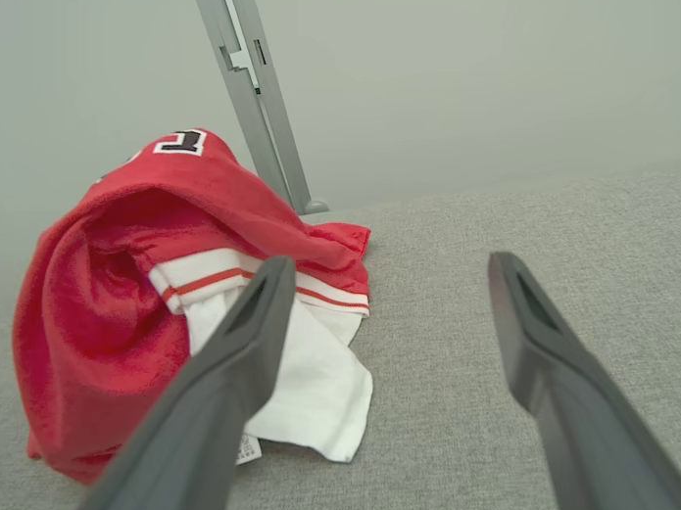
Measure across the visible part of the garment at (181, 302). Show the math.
Actual span ≈ 19.0 cm
Edge pixels: (14, 317), (369, 286)
Span in the image = sqrt((369 - 14)^2 + (317 - 286)^2) = 356 px
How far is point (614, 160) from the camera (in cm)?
75.0
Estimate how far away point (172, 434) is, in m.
0.065
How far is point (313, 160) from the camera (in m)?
0.766
